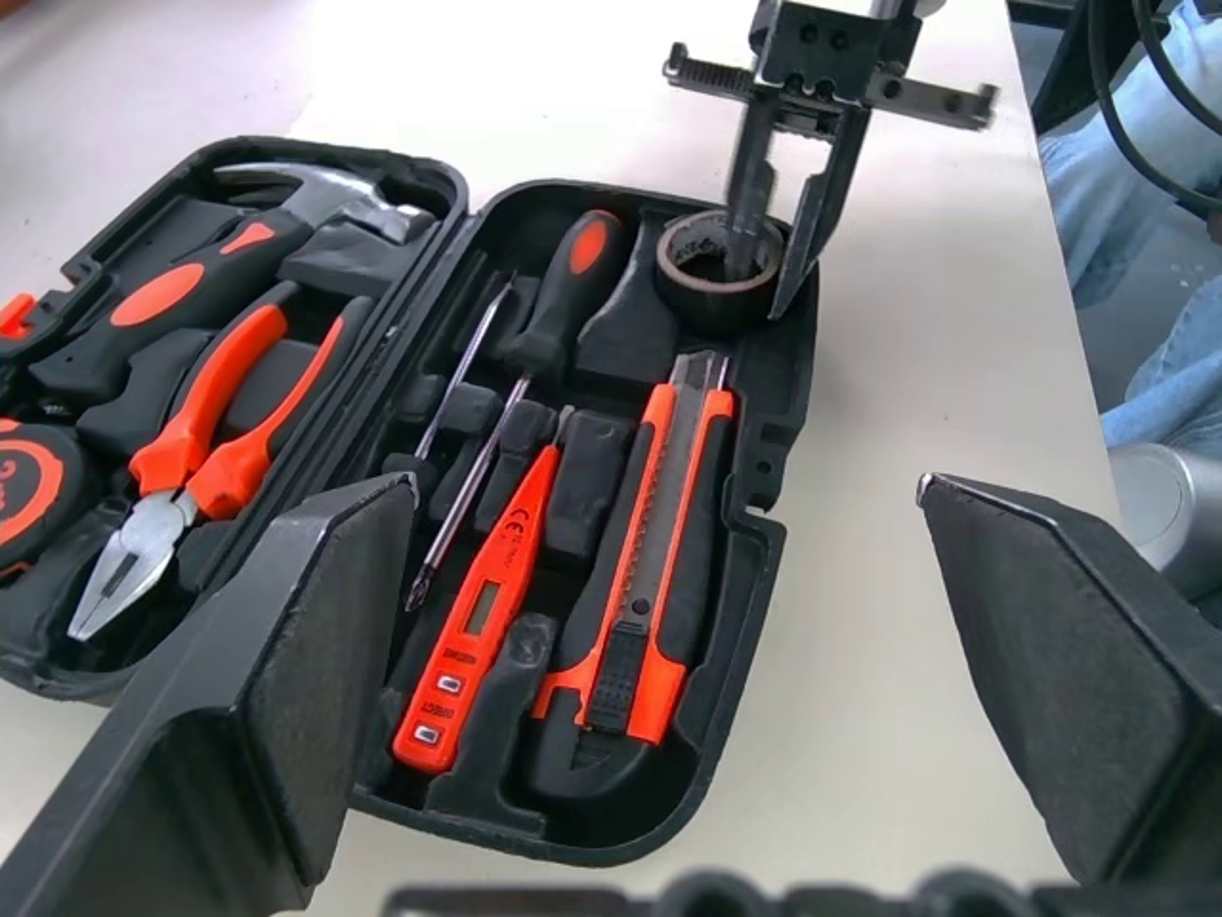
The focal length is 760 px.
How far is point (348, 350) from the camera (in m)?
0.274
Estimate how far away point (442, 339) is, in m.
0.279
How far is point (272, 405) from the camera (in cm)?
26.8
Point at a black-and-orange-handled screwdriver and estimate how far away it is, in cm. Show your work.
Position in the image: (631, 640)
Edges: (596, 561), (707, 602)
Span in the image = √((707 − 596)² + (602 − 561)²) = 118 px
Real span ≈ 3.5 cm
Depth = focal length × real span ÷ span in the image = 760 × 3.5 ÷ 118 = 22.5 cm
